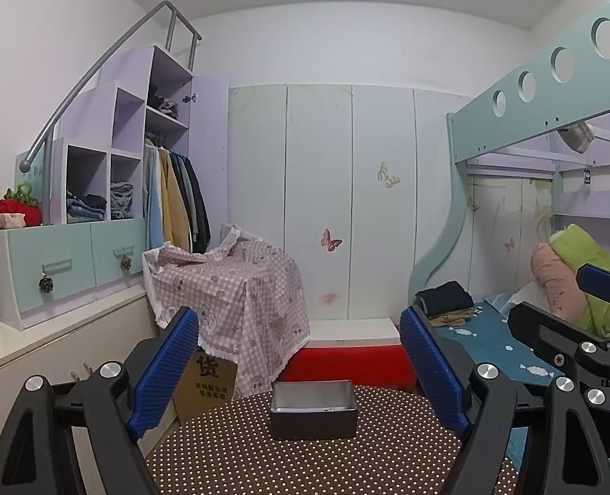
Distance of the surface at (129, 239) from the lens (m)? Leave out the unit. 1.14
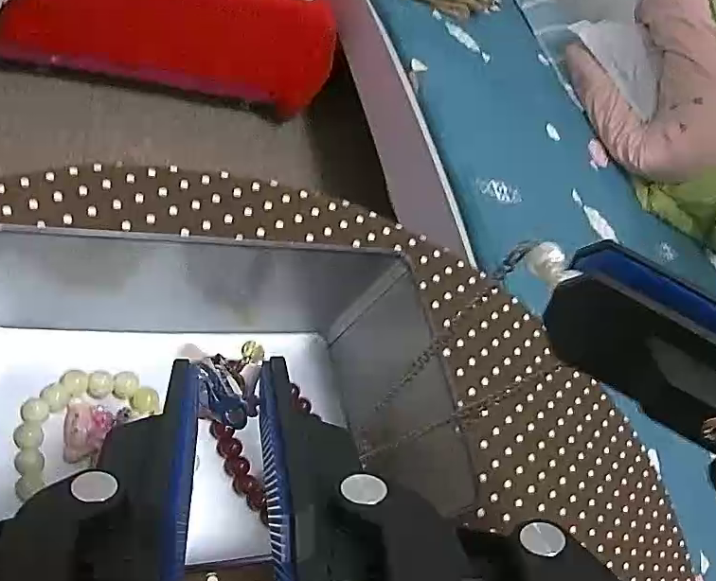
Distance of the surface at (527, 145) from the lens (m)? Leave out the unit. 1.10
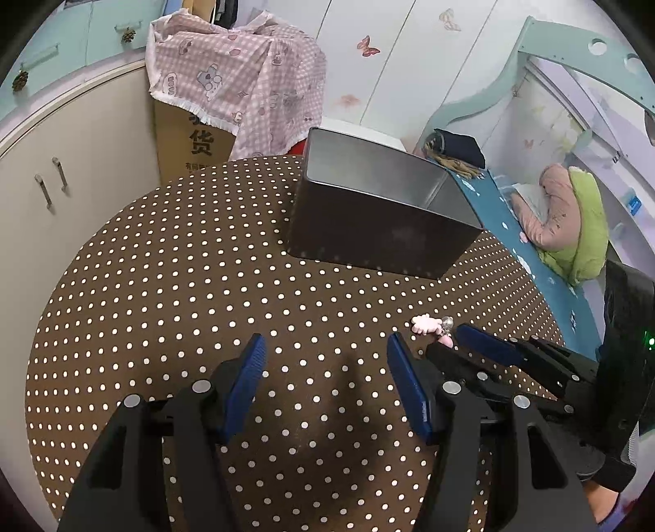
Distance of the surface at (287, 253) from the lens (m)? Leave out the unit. 0.19
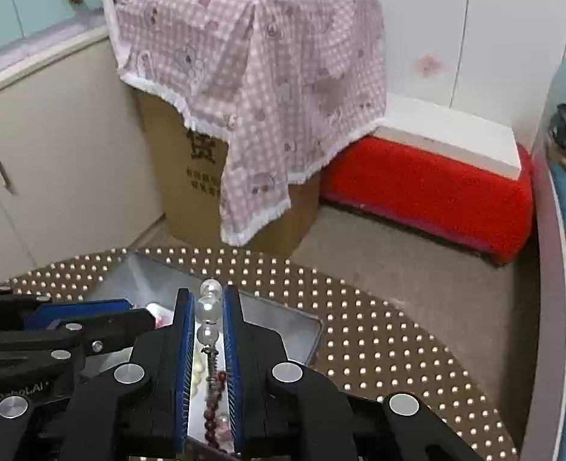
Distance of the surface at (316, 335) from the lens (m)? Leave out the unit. 0.21
